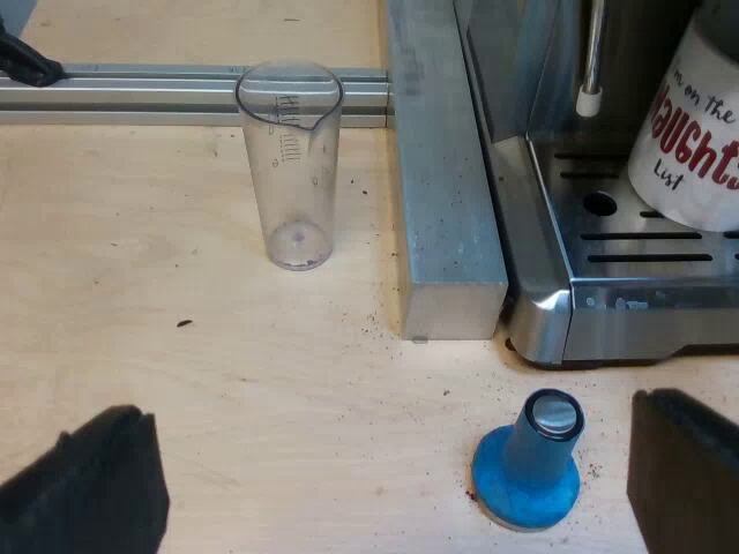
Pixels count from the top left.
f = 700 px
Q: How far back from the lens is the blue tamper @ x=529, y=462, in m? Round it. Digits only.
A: 0.29
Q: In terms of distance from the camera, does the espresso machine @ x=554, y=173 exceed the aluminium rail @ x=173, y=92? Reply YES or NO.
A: NO
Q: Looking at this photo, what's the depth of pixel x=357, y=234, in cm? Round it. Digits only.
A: 43
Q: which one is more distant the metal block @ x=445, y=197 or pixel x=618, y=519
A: metal block @ x=445, y=197
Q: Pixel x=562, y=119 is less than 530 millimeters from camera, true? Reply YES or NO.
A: YES
